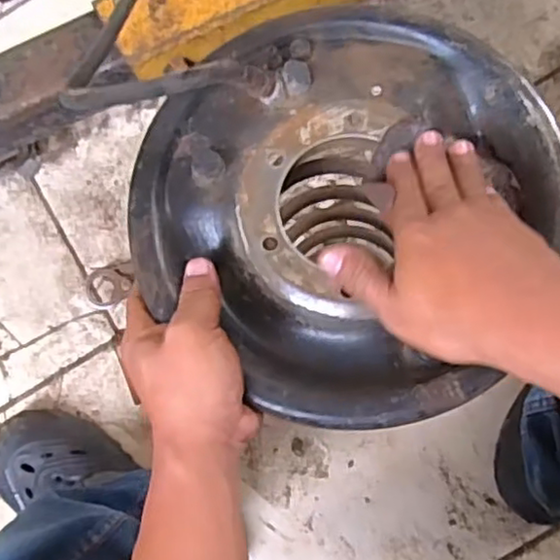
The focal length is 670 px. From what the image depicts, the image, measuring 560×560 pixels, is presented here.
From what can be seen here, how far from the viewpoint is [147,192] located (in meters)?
0.43

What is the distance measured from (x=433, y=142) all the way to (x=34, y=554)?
384 millimetres

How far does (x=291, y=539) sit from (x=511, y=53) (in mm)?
564

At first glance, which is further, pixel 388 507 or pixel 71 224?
pixel 71 224

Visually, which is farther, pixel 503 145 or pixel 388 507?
pixel 388 507

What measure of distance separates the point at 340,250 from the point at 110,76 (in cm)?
34.5

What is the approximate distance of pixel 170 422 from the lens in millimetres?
356

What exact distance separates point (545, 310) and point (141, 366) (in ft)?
0.70

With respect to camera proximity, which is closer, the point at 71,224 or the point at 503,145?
the point at 503,145

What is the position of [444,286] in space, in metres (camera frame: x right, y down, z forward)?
(0.081, 0.004, 0.324)

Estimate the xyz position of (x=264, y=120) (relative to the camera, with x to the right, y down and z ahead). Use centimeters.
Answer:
(-0.9, -10.2, 44.0)

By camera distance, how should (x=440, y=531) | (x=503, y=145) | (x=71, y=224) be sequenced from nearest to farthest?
1. (x=503, y=145)
2. (x=440, y=531)
3. (x=71, y=224)

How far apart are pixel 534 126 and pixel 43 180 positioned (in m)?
0.56

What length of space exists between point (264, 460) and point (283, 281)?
349 mm

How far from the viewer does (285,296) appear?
0.41m

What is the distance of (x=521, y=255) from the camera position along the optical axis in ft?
1.01

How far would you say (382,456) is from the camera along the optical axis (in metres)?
0.68

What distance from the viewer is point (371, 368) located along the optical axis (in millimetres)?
392

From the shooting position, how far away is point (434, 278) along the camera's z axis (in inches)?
12.98

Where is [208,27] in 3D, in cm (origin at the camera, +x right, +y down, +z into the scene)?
(-6.1, -21.7, 59.9)

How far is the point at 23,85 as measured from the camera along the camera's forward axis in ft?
2.03

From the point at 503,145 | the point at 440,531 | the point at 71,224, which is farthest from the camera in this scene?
the point at 71,224

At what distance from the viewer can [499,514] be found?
2.150 feet
